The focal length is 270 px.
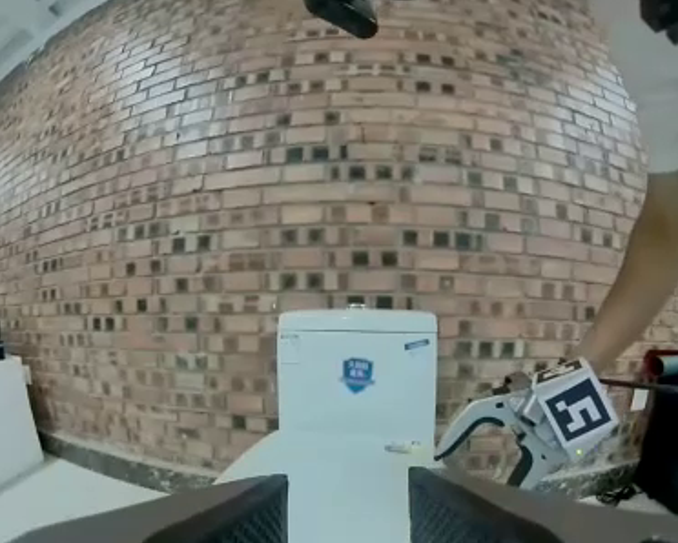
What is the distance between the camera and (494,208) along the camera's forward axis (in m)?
0.74

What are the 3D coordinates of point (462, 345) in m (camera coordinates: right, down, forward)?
(0.345, 0.196, 0.706)

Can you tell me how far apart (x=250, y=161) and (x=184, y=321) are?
519 millimetres

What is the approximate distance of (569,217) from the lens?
0.72 m

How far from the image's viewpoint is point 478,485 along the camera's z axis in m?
0.06

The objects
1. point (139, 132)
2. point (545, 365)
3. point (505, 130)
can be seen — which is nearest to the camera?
point (545, 365)

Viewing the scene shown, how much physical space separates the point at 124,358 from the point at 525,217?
4.476 ft

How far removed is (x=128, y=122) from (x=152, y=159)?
0.24 metres

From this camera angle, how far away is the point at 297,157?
0.80m

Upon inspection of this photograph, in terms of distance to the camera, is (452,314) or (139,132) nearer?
(452,314)

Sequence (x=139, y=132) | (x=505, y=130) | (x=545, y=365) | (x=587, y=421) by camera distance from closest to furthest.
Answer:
(x=587, y=421) → (x=545, y=365) → (x=505, y=130) → (x=139, y=132)

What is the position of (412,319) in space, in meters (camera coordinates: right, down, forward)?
(0.149, 0.094, 0.538)

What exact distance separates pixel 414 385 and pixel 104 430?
46.21 inches

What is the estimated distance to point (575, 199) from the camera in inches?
28.46

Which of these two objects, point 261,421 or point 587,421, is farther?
point 261,421

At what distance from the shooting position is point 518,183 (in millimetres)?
742

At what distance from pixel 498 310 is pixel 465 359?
0.557 ft

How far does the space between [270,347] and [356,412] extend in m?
0.34

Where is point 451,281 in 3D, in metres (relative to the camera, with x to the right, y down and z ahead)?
(0.306, 0.020, 0.728)

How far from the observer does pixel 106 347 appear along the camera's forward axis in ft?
2.63

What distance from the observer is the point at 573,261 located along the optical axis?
0.70 metres

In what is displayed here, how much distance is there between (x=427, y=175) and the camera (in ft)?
2.51

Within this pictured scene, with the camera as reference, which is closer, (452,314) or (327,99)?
(452,314)
